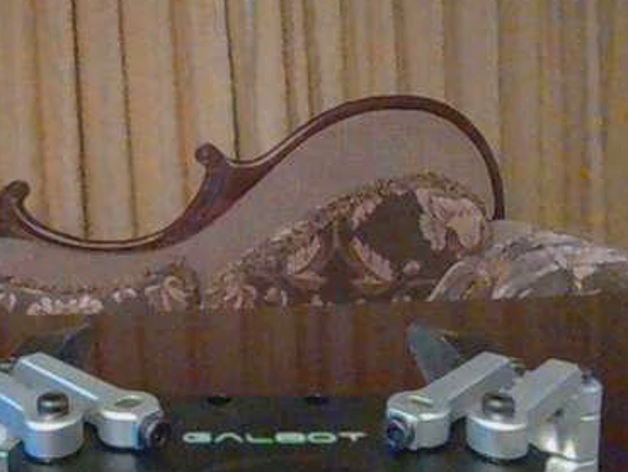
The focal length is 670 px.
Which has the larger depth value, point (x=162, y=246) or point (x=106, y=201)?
Point (x=106, y=201).
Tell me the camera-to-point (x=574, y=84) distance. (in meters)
About 2.42 meters.
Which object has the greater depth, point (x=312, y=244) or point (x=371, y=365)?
Point (x=312, y=244).
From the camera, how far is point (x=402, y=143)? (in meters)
About 1.82 meters.
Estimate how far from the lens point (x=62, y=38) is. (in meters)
About 2.21 meters.
